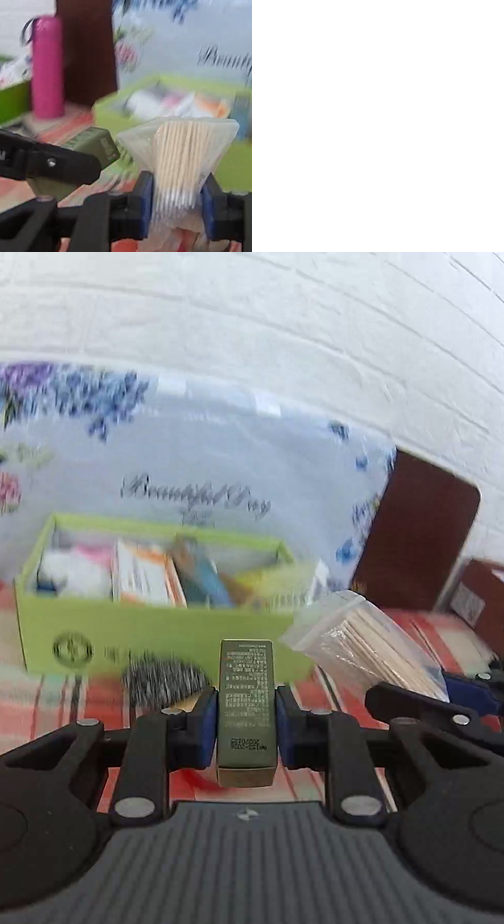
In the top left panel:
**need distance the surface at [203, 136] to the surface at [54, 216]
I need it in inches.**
They're about 3.4in apart.

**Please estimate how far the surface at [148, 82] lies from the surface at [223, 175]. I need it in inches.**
About 9.0in.

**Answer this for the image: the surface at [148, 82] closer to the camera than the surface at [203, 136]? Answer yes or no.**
no

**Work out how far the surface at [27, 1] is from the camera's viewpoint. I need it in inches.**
27.4in or so.

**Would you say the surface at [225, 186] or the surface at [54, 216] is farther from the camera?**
The surface at [225, 186], I'd say.

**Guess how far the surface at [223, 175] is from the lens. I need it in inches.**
The camera is 13.1in from the surface at [223, 175].

